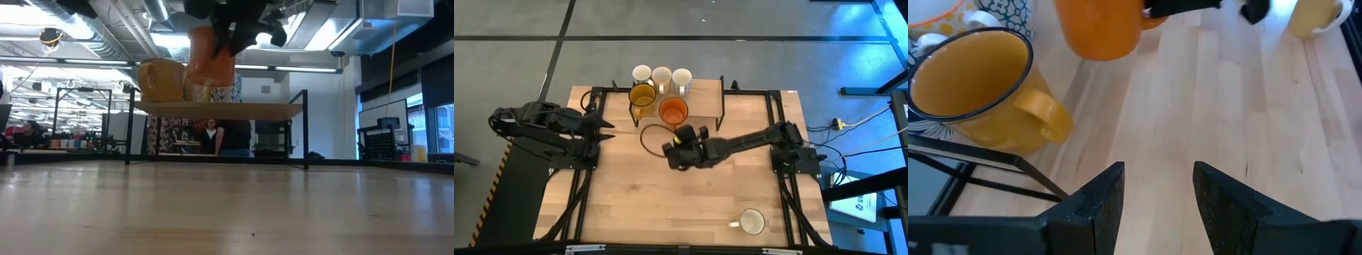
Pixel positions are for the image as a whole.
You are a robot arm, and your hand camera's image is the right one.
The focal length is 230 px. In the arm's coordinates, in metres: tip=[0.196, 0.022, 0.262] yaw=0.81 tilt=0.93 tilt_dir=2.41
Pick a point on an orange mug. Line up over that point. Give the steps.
Orange mug: pixel (1098, 29)
Spot straight below the gripper: (1153, 243)
Error right in the picture ~ -0.053 m
Error up in the picture ~ 0.186 m
Picture right, in the arm's axes = (cos(yaw), sin(yaw)) = (cos(0.81), sin(0.81)) = (0.689, 0.724)
Picture up, in the arm's axes = (-sin(yaw), cos(yaw)) = (-0.724, 0.689)
Move = error right * picture right + error up * picture up = -0.053 * (0.689, 0.724) + 0.186 * (-0.724, 0.689) = (-0.171, 0.090) m
New position = tip + move = (0.196, 0.022) + (-0.171, 0.090) = (0.025, 0.112) m
Length of the move = sqrt((-0.171)**2 + 0.090**2) = 0.193 m
Lined up before the move (within 0.02 m)? 0.193 >= 0.02, so no
